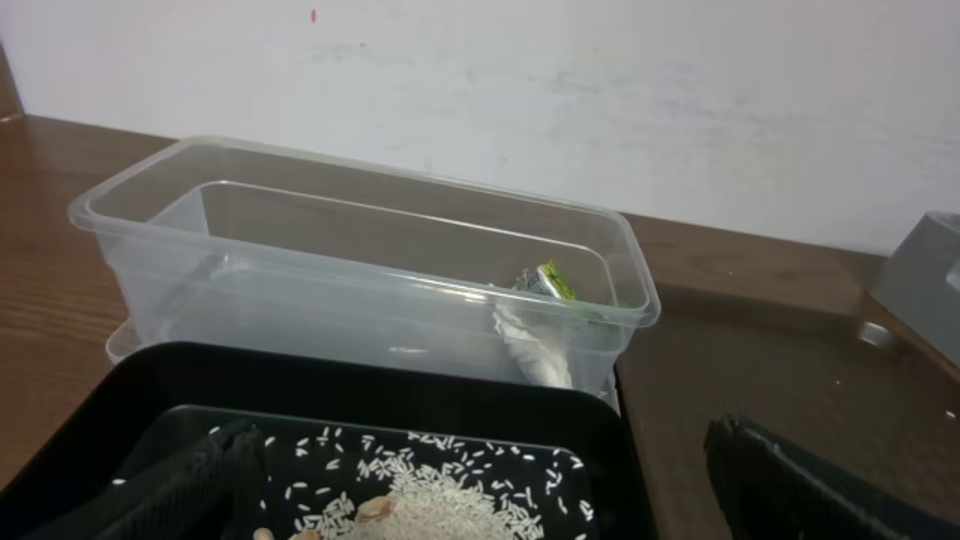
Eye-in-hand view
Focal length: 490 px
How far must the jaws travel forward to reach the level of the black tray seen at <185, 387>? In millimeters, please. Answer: 141 mm
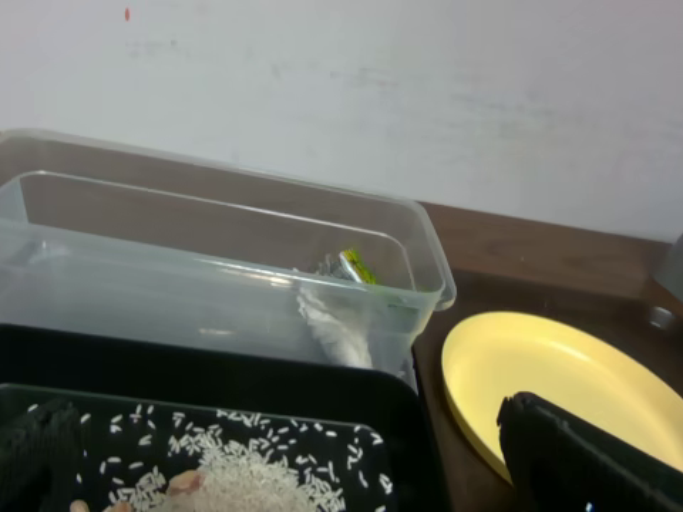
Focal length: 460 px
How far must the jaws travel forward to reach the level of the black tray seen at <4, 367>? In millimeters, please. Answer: 141 mm
